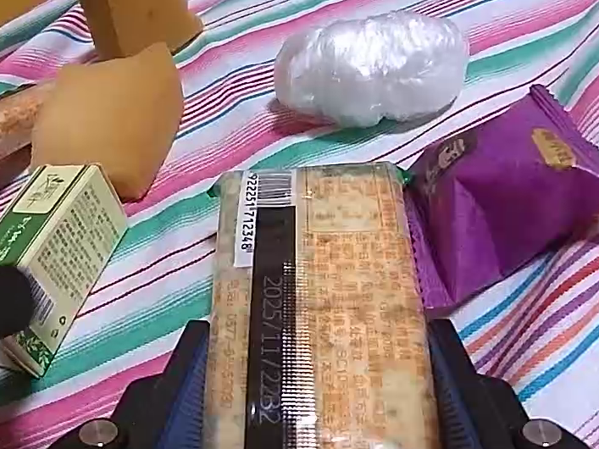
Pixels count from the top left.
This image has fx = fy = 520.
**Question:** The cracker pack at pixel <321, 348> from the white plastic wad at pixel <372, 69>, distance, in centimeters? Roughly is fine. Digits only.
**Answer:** 11

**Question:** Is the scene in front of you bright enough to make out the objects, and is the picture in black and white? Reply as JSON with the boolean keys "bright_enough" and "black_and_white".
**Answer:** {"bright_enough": true, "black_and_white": false}

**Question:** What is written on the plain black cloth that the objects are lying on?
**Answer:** The cloth isn't plain black; it is white with colourful stripes, including pink and green, and no writing is visible on it.

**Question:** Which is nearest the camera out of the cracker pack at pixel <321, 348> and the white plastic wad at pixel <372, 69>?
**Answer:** cracker pack

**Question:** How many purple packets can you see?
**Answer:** You can see one purple packet.

